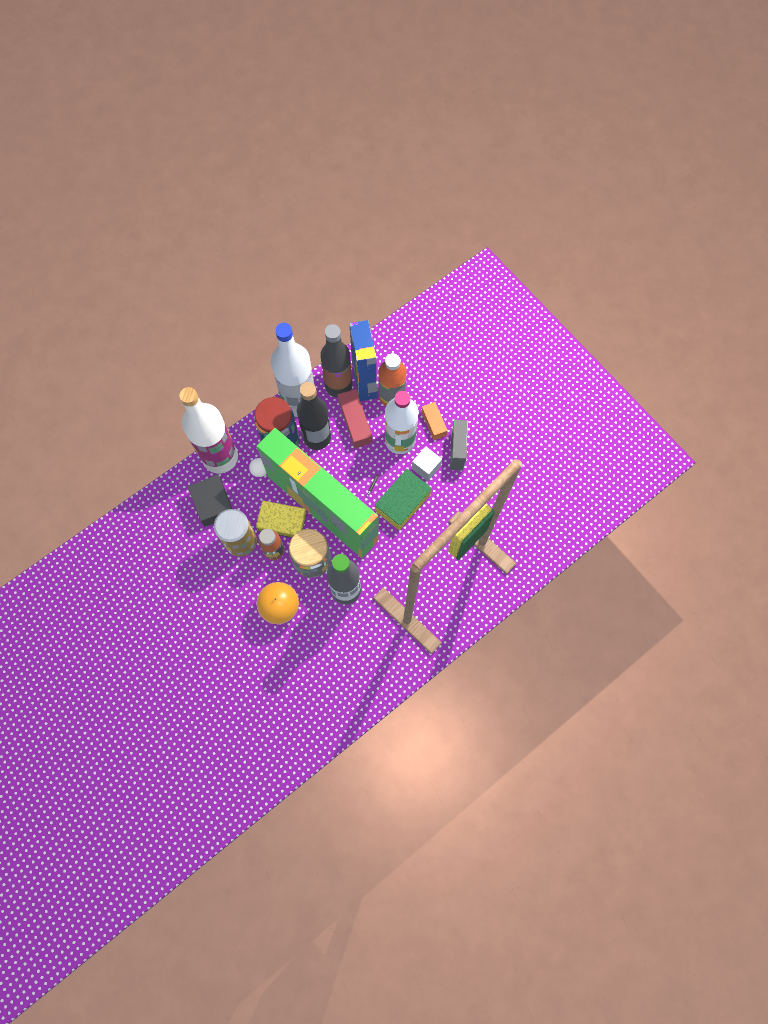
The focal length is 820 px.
The distance between the lens and the spot at <405, 475> is 1.68 m.
From the lens, the spot at <713, 75> is about 2.87 m away.
In the real scene, the block at <434, 421> and the box at <319, 493> are separated by 0.34 m, point to point.
Seen from the camera, the bottle at <207, 433> lies at a depth of 1.54 m.
Looking through the camera, the jar at <276, 418> is about 1.60 m away.
